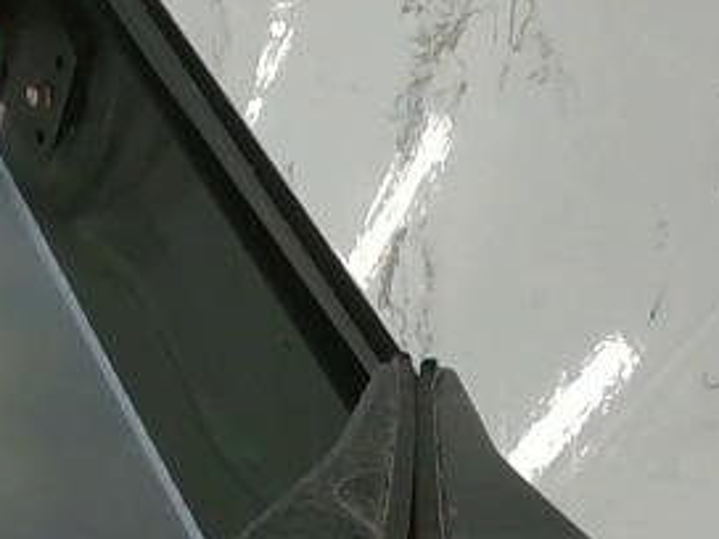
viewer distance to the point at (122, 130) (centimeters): 39.6
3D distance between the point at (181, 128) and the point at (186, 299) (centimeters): 6.2
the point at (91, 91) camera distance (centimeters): 41.1
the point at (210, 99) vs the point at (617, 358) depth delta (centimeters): 12.2
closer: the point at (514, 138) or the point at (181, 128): point at (514, 138)
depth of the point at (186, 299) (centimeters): 38.0
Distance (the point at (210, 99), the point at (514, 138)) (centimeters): 14.3
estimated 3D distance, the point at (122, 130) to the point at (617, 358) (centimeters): 23.0
